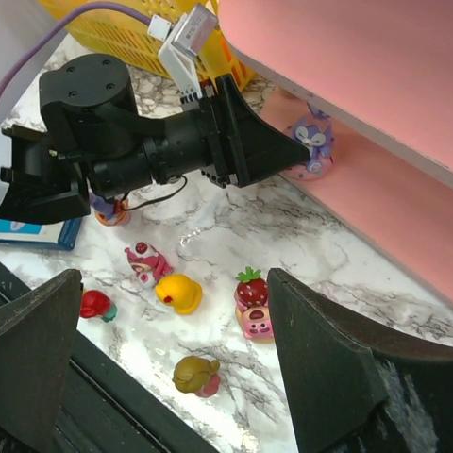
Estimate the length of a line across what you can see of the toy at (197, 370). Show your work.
Real span: about 3.2 cm
Endpoints: (194, 393), (200, 358)
Span in the image = sqrt((200 - 194)^2 + (393 - 358)^2) = 36 px
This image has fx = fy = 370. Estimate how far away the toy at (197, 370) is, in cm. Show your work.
Distance from the camera = focal length * real span / span in the image = 370 * 3.2 / 36 = 32.9 cm
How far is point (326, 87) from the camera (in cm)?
23.5
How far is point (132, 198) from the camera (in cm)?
52.1
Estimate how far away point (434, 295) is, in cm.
33.5
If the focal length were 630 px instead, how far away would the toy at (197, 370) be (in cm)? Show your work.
Distance from the camera = focal length * real span / span in the image = 630 * 3.2 / 36 = 56.0 cm
